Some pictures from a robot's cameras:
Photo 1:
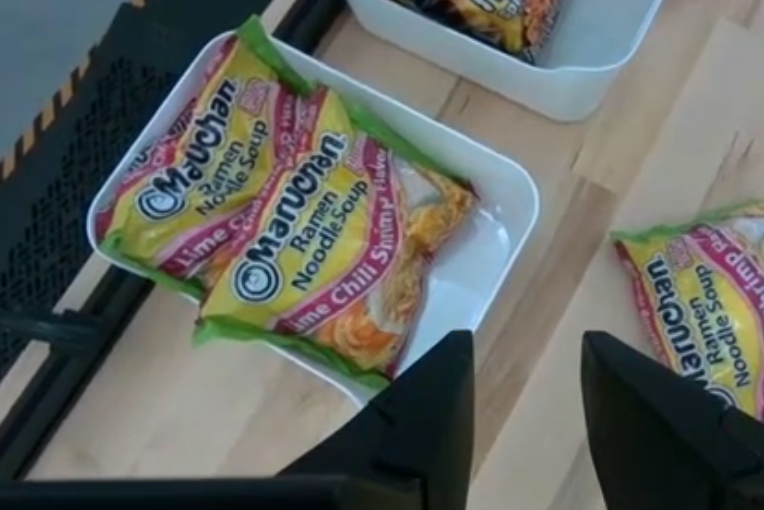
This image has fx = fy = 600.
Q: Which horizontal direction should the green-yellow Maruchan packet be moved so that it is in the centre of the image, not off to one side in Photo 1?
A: left
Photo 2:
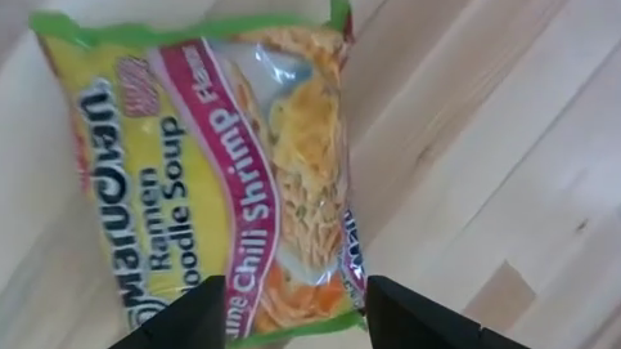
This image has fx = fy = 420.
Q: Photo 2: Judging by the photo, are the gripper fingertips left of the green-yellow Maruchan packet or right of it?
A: right
